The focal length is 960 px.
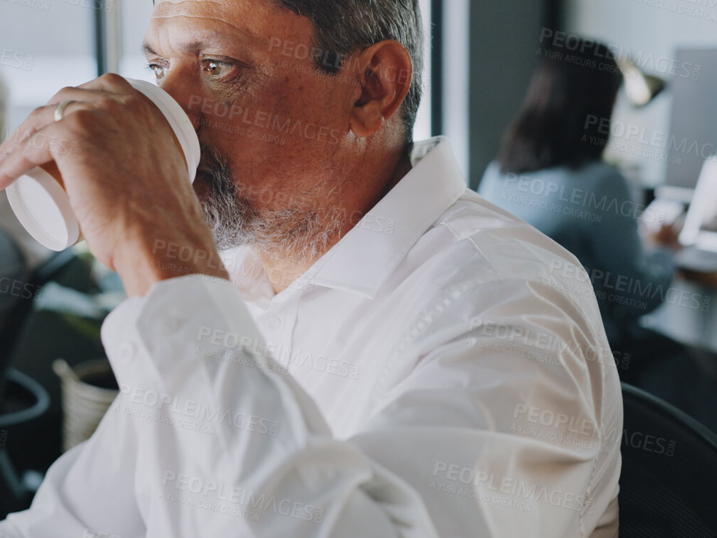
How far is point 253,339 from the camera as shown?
0.73m

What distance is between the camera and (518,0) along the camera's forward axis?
4190 mm

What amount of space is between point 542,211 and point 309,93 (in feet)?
5.48

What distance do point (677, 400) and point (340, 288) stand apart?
1.62 metres

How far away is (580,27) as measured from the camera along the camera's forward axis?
4223 millimetres

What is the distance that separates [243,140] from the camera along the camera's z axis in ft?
3.29

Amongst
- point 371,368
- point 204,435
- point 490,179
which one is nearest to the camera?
point 204,435

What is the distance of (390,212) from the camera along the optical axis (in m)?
1.05

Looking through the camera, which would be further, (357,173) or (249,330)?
(357,173)

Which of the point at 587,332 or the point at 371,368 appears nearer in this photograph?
the point at 587,332

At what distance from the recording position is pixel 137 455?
108cm

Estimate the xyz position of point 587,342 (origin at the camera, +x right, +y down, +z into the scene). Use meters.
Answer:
(0.19, 0.06, 0.83)

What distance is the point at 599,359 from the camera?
85 centimetres

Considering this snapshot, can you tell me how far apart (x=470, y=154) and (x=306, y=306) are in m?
3.15

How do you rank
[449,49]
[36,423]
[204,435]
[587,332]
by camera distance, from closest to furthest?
[204,435]
[587,332]
[36,423]
[449,49]

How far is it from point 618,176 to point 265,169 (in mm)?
1748

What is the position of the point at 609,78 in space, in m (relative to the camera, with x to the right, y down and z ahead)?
(0.70, -0.53, 2.71)

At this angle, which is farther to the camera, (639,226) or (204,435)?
(639,226)

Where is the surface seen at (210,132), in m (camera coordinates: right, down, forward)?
(-0.15, -0.14, 0.98)

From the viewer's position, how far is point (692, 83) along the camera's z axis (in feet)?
11.3

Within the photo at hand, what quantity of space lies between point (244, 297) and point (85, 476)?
1.00 feet

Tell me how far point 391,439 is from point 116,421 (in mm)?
510

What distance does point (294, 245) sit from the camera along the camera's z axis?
1.13 meters
